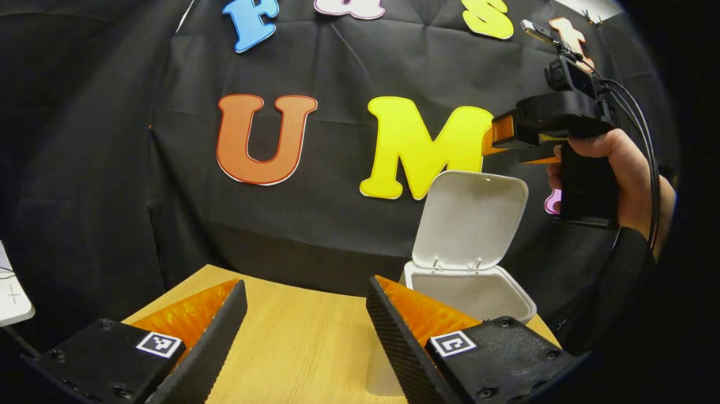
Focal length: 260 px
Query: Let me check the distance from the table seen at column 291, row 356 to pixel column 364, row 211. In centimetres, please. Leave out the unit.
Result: 45.7
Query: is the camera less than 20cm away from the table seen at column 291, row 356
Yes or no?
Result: No
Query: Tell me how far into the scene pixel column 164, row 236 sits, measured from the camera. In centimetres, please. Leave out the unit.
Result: 68.0
